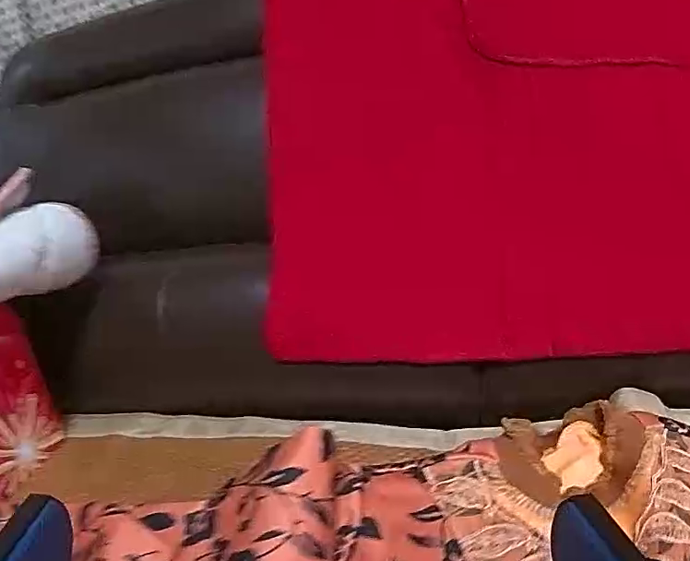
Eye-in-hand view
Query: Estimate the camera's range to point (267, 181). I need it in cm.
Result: Somewhere near 64.3 centimeters.
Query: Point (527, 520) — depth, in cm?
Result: About 41.6 centimeters from the camera.
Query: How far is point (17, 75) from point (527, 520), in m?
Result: I'd say 0.933 meters.
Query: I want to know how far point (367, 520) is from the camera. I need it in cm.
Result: The depth is 42.7 centimeters.
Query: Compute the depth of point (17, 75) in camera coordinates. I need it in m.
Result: About 0.777 meters.
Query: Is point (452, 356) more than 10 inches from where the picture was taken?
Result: Yes
